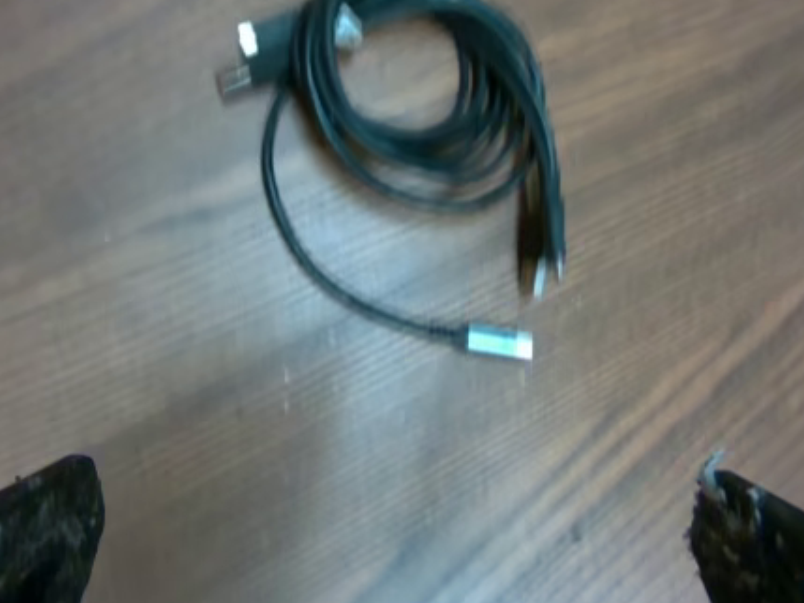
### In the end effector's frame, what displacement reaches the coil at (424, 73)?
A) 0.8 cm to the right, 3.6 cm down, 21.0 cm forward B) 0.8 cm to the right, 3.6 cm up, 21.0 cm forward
B) 0.8 cm to the right, 3.6 cm up, 21.0 cm forward

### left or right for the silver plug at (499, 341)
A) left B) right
B) right

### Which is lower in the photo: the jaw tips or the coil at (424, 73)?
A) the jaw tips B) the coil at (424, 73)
A) the jaw tips

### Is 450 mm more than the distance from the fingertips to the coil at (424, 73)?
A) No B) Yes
B) Yes

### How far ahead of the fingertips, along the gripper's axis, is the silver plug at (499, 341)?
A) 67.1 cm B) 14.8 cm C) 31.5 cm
B) 14.8 cm

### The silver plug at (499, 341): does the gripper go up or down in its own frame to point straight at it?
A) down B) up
A) down

